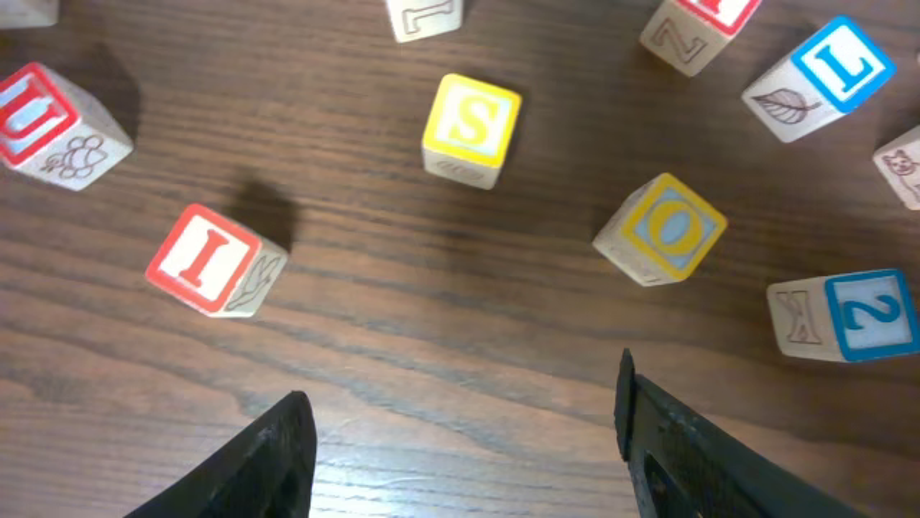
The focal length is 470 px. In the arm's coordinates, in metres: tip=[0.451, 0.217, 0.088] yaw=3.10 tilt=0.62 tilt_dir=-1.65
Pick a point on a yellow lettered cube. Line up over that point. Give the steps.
Yellow lettered cube: pixel (475, 112)
Going straight down, the gripper lands at: (450, 388)
Offset right in the image ≈ 0.009 m
Offset up in the image ≈ 0.098 m
Image right, in the arm's axes = (cos(yaw), sin(yaw)) = (cos(3.10), sin(3.10)) = (-0.999, 0.042)
Image up, in the arm's axes = (-sin(yaw), cos(yaw)) = (-0.042, -0.999)
Move = offset right × image right + offset up × image up = 0.009 × (-0.999, 0.042) + 0.098 × (-0.042, -0.999) = (-0.013, -0.098) m
Target = tip + move = (0.451, 0.217) + (-0.013, -0.098) = (0.438, 0.119) m
Distance to move = √((-0.013)² + (-0.098)²) = 0.099 m
Already lined up (within 0.02 m)? 0.099 ≥ 0.02, so no
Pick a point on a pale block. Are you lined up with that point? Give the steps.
Pale block: pixel (216, 266)
Going straight down, the gripper lands at: (450, 388)
Offset right in the image ≈ -0.080 m
Offset up in the image ≈ 0.043 m
Image right, in the arm's axes = (cos(yaw), sin(yaw)) = (cos(3.10), sin(3.10)) = (-0.999, 0.042)
Image up, in the arm's axes = (-sin(yaw), cos(yaw)) = (-0.042, -0.999)
Move = offset right × image right + offset up × image up = -0.080 × (-0.999, 0.042) + 0.043 × (-0.042, -0.999) = (0.078, -0.046) m
Target = tip + move = (0.451, 0.217) + (0.078, -0.046) = (0.529, 0.171) m
Distance to move = √(0.078² + (-0.046)²) = 0.091 m
Lined up (within 0.02 m)? 0.091 ≥ 0.02, so no
